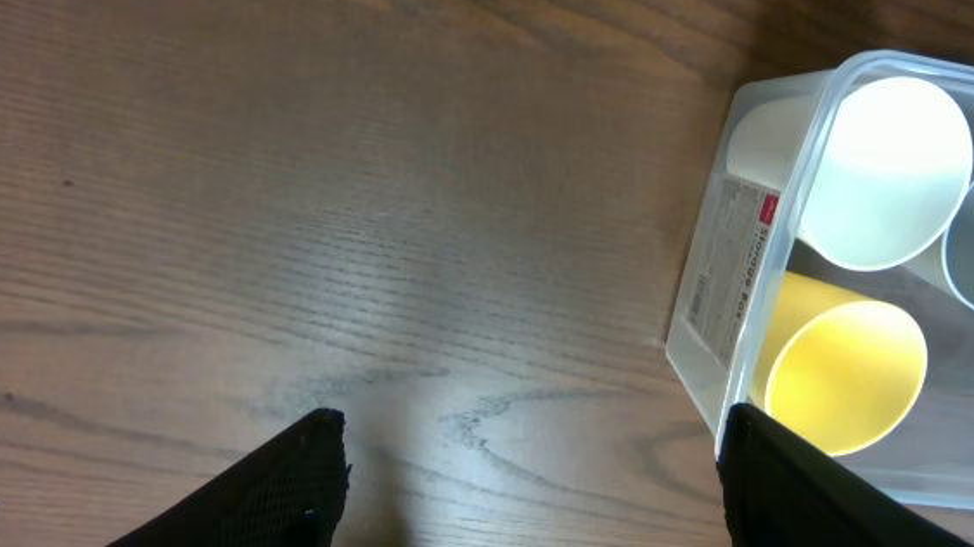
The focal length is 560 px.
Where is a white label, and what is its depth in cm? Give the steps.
Location: (737, 227)
Edges: (703, 341), (750, 184)
Span in the image = sqrt((750 - 703)^2 + (341 - 184)^2) = 164 px
Actual span: about 7.8 cm
Distance = focal length * actual span / span in the image = 560 * 7.8 / 164 = 26.6 cm
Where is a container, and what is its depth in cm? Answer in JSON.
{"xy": [973, 454], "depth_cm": 38.3}
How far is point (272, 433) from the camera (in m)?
0.314
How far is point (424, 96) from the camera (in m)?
0.278
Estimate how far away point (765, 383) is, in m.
0.239
